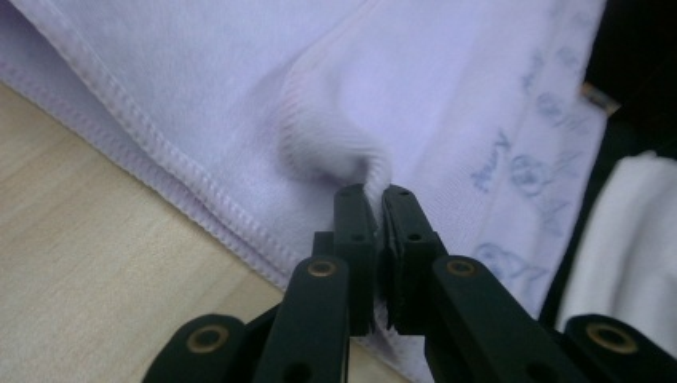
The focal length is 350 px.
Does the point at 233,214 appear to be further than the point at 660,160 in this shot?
No

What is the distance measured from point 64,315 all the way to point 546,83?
0.837 ft

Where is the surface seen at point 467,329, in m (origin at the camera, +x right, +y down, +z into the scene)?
(0.021, 0.022, 0.055)

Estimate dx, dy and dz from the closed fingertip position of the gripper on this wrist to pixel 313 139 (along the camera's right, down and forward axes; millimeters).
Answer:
(-18, -23, 1)

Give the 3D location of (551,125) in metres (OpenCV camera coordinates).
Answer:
(0.125, -0.038, 0.200)

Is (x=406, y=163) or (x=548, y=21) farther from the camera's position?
(x=548, y=21)

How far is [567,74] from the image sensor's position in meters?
0.22

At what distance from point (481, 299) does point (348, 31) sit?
0.464 ft

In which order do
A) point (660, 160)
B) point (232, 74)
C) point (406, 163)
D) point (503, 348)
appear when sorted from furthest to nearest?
1. point (660, 160)
2. point (406, 163)
3. point (232, 74)
4. point (503, 348)

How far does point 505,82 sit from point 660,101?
1.048 feet

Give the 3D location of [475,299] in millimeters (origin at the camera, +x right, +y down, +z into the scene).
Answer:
(25, 19, 61)

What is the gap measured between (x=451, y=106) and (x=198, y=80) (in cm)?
11.7

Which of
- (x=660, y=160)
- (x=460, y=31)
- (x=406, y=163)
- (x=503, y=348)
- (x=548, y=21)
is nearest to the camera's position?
(x=503, y=348)

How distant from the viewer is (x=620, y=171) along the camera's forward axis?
0.26 metres

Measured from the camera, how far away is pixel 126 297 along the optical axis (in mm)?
106

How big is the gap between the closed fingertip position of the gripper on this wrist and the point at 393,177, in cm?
2.7

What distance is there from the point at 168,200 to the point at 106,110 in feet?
0.10

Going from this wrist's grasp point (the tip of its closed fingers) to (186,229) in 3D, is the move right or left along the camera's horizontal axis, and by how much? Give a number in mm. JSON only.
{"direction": "left", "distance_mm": 54}

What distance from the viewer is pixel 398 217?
86 millimetres

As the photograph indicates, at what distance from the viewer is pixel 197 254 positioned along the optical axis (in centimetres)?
9.7

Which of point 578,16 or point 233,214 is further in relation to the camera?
point 578,16

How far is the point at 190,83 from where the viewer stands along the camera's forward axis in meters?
0.11

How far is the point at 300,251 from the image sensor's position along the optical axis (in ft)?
0.33

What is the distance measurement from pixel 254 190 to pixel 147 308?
50mm

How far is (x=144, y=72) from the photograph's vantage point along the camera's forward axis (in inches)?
4.04

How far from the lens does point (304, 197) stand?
0.11 metres

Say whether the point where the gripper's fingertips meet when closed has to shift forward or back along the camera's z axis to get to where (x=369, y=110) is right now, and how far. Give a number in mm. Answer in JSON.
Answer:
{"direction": "forward", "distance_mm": 34}
